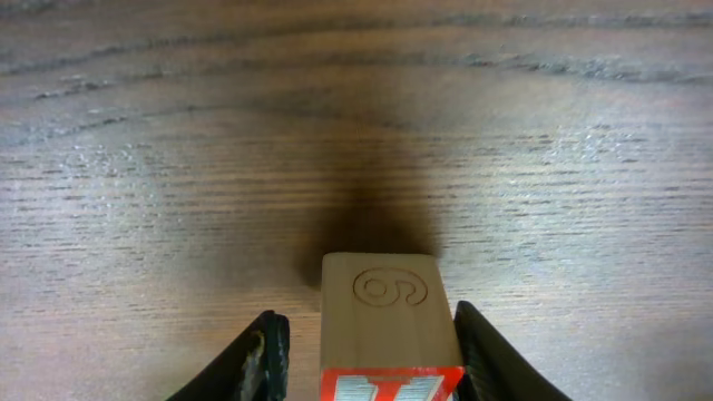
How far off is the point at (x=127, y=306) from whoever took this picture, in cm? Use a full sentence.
The point at (x=127, y=306) sits 10.6 cm from the camera.
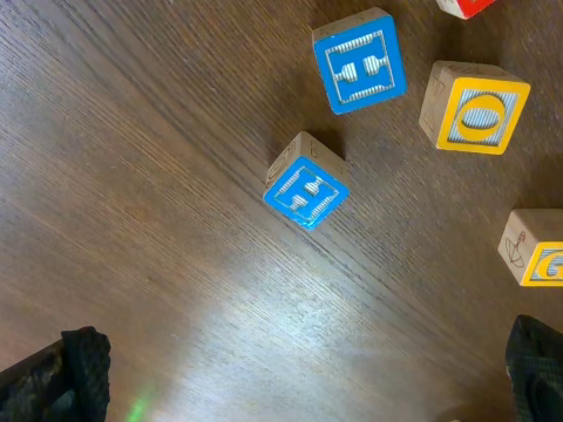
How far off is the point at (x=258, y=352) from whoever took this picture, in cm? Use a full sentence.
The point at (x=258, y=352) sits 29.1 cm from the camera.
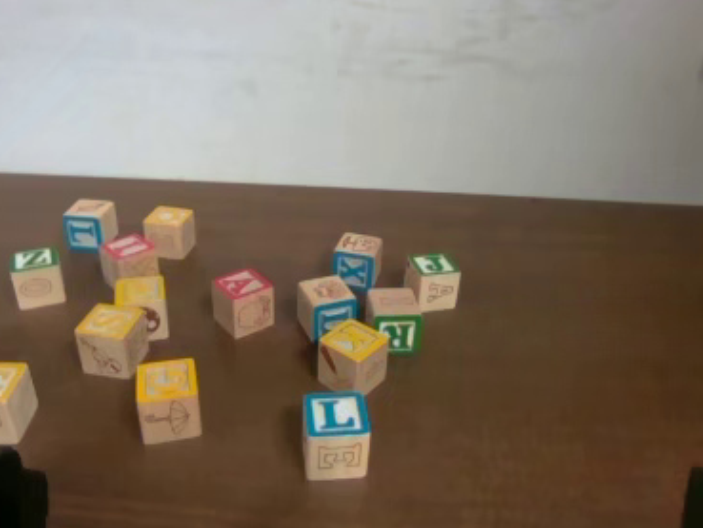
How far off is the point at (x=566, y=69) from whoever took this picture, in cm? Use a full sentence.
The point at (x=566, y=69) sits 58.1 cm from the camera.
